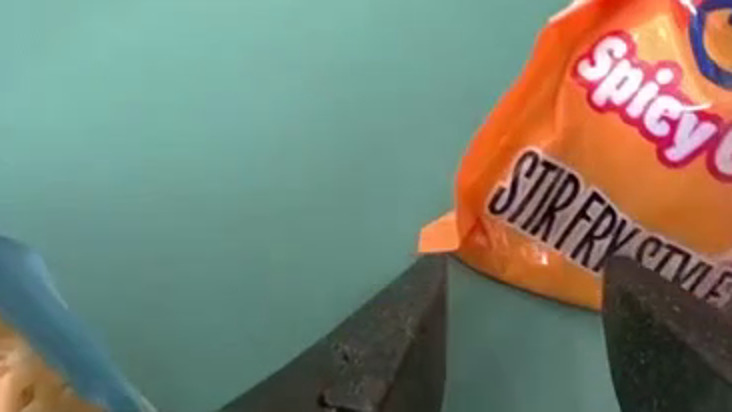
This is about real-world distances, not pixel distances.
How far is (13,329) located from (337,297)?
0.045 metres

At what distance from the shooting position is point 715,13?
0.282 ft

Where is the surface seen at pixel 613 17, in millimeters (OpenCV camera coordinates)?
(39, -30, 95)

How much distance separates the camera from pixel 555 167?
0.342 feet

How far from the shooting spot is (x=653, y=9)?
9.2 cm

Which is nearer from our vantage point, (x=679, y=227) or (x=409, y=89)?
(x=679, y=227)

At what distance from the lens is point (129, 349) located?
99 mm

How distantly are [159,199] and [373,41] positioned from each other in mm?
49

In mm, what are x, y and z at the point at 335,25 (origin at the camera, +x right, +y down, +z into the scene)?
(-6, -35, 124)

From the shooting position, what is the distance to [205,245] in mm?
106

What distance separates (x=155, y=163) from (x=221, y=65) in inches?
0.82

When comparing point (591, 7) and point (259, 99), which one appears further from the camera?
point (259, 99)

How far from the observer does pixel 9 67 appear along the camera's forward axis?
4.28 inches

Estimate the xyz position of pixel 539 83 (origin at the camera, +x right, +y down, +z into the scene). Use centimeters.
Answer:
(2.8, -2.0, 10.2)

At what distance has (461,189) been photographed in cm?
10.9

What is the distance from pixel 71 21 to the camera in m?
0.113

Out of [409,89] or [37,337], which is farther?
[409,89]

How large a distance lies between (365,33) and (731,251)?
78 mm

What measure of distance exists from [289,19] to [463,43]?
35 mm

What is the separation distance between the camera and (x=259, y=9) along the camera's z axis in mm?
122
